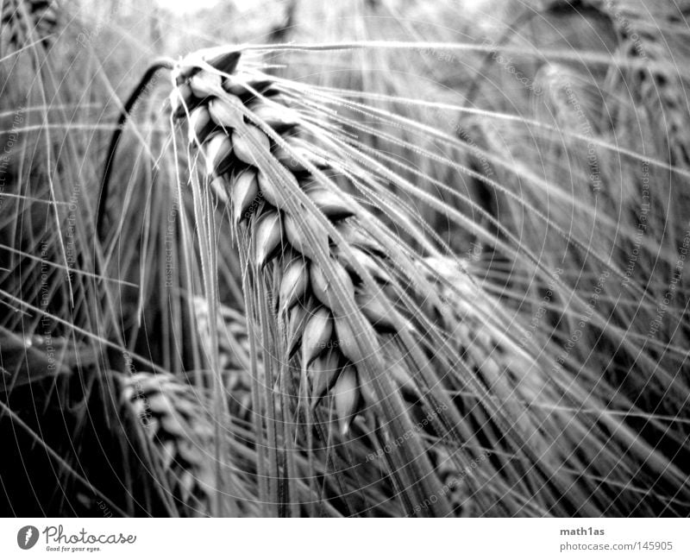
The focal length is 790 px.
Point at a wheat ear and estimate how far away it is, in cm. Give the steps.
Location: (305, 260)
Opposite edges: (209, 53), (419, 512)
Span in pixels = √((419 - 209)² + (512 - 53)²) = 505 px
Real span ≈ 7.3 cm
Depth = focal length · real span / span in pixels = 790 · 7.3 / 505 = 11.4 cm
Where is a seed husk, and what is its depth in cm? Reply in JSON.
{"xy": [347, 398], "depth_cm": 11.2}
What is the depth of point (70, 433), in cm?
14.0
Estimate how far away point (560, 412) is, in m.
0.140
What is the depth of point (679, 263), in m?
0.150
